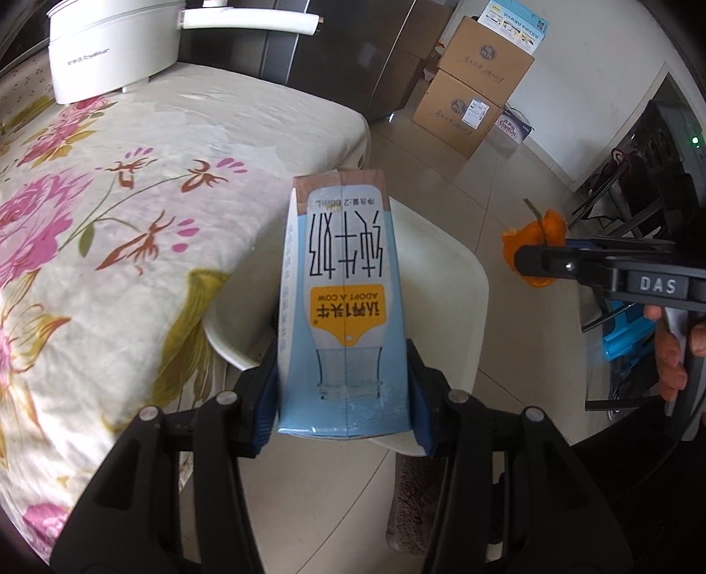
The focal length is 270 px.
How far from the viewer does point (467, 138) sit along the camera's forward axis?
0.989 m

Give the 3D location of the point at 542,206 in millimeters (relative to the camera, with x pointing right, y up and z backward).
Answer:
(1111, 395, -1158)

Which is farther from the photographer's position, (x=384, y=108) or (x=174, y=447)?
(x=384, y=108)

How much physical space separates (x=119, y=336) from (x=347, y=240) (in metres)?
0.118

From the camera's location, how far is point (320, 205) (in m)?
0.116

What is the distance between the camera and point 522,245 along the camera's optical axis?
14.5 centimetres

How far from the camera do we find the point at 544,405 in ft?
1.723

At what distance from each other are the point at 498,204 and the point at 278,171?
103.2cm

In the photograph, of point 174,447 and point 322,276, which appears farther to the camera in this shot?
point 322,276

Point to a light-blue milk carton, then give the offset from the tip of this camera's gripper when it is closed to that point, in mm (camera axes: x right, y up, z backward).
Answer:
[342, 310], offset (1, 23, 34)

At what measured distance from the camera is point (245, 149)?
18.8 centimetres

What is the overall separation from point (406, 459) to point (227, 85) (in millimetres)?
598

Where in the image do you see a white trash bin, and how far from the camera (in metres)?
(445, 310), 0.314 metres

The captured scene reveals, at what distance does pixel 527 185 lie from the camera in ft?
4.043

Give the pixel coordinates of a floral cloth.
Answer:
(109,199)

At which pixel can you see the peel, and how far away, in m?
[534,239], 0.141 m

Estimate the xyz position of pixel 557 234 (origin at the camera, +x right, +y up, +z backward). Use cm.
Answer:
(14.1, 2.9, -13.3)

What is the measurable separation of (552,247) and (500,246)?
0.775 metres

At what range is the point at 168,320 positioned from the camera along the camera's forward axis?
0.110m

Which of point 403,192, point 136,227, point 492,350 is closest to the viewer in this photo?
point 136,227

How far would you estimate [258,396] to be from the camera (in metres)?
0.078
